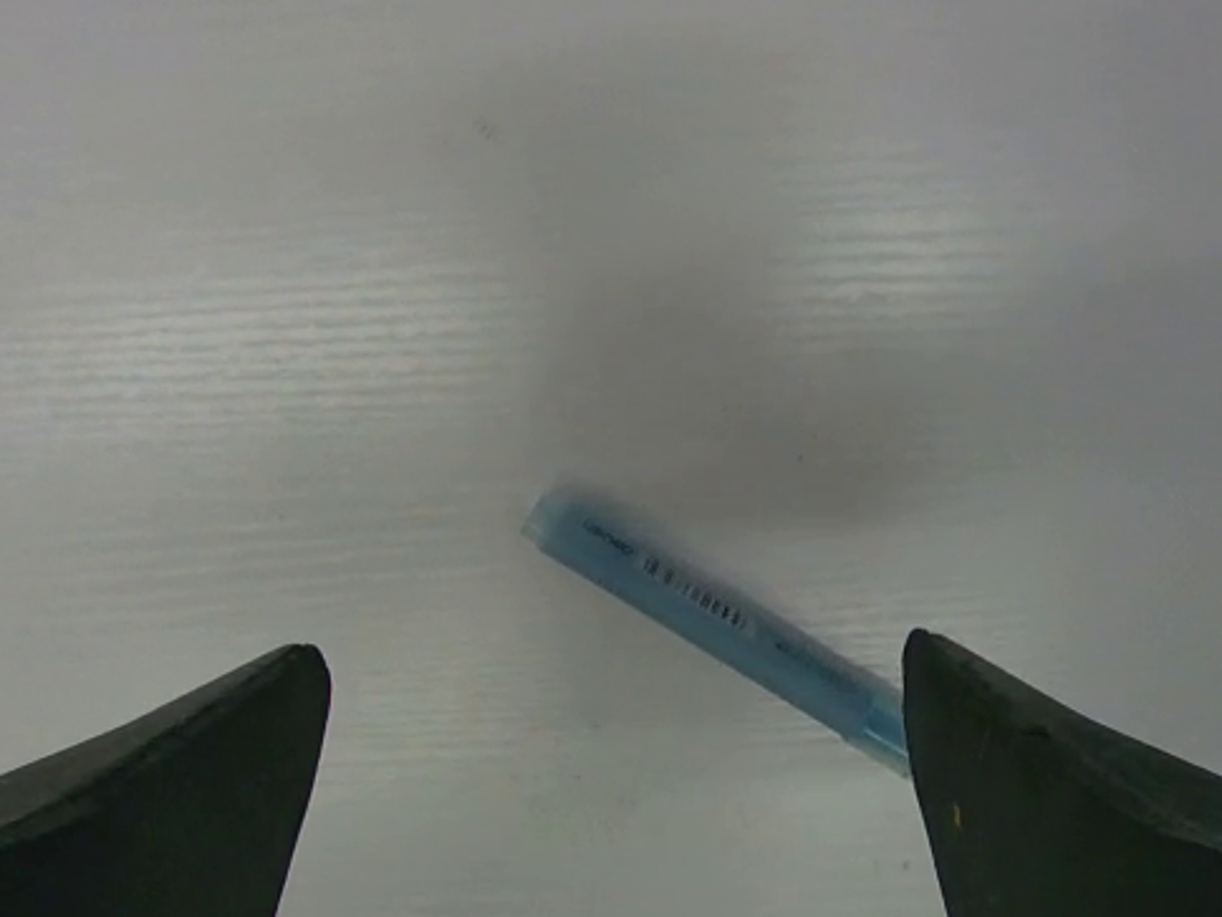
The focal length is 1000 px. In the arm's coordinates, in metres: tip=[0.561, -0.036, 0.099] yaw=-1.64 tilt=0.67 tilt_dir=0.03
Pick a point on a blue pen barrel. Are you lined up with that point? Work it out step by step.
Blue pen barrel: at (576, 529)
Where the gripper would land, going straight down: (645, 558)
Offset right in the image ≈ -0.014 m
Offset up in the image ≈ 0.006 m
Image right, in the arm's axes = (cos(yaw), sin(yaw)) = (cos(-1.64), sin(-1.64)) = (-0.069, -0.998)
Image up, in the arm's axes = (-sin(yaw), cos(yaw)) = (0.998, -0.069)
Move = offset right × image right + offset up × image up = -0.014 × (-0.069, -0.998) + 0.006 × (0.998, -0.069) = (0.007, 0.014) m
New position = tip + move = (0.561, -0.036) + (0.007, 0.014) = (0.568, -0.022) m
Length of the move = √(0.007² + 0.014²) = 0.016 m
Lined up (within 0.02 m)? 0.016 < 0.02, so yes
